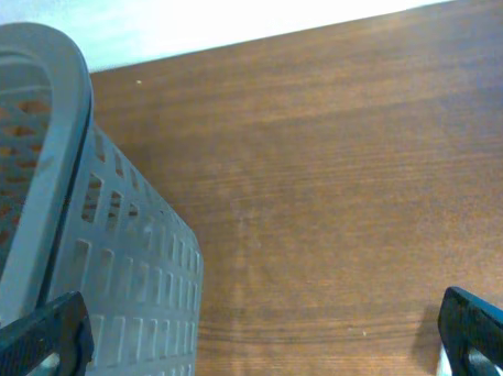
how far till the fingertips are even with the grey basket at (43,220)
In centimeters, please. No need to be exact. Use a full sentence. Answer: Along the gripper's pointing direction, the grey basket at (43,220) lies ahead of the fingertips by 5 centimeters.
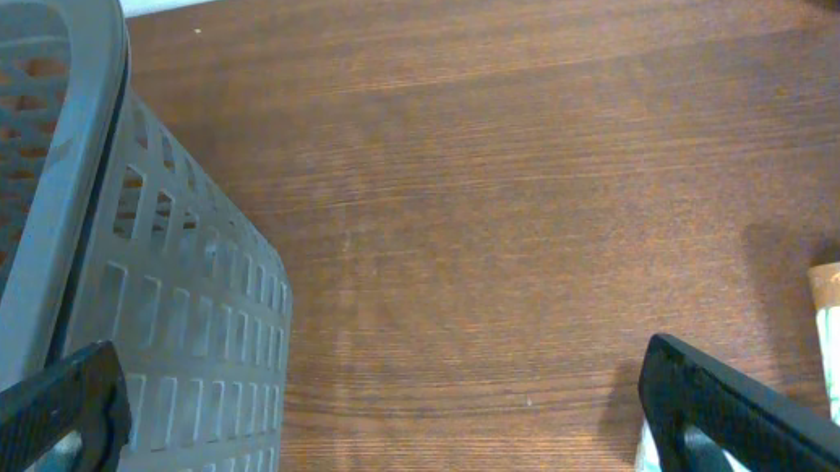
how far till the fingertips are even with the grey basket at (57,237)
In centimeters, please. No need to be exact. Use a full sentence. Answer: Along the gripper's pointing direction, the grey basket at (57,237) lies ahead of the fingertips by 5 centimeters.
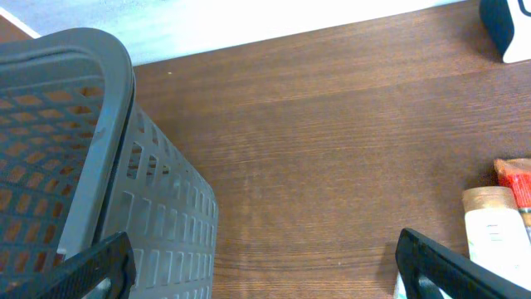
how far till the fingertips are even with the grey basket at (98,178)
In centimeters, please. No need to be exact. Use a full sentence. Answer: Along the gripper's pointing direction, the grey basket at (98,178) lies ahead of the fingertips by 5 centimeters.
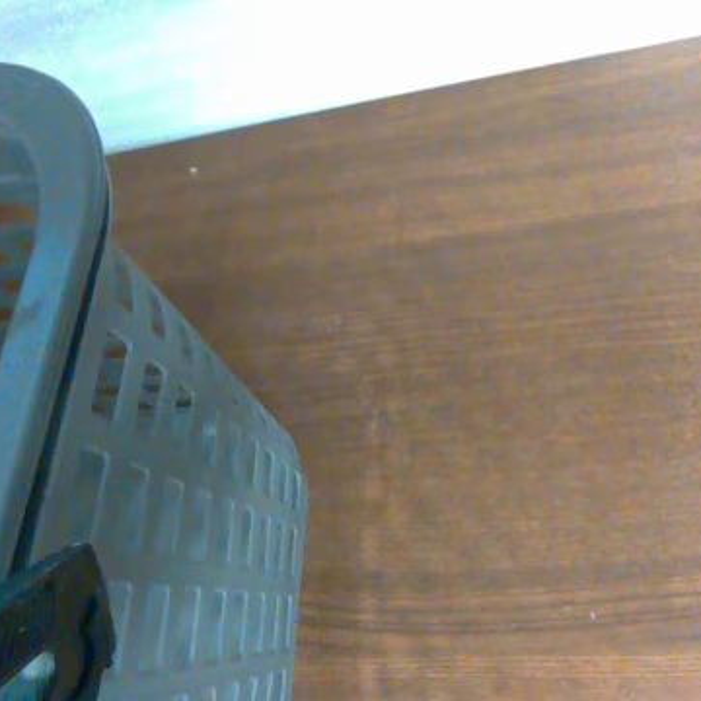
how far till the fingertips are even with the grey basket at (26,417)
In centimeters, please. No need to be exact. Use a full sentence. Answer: Along the gripper's pointing direction, the grey basket at (26,417) lies ahead of the fingertips by 5 centimeters.
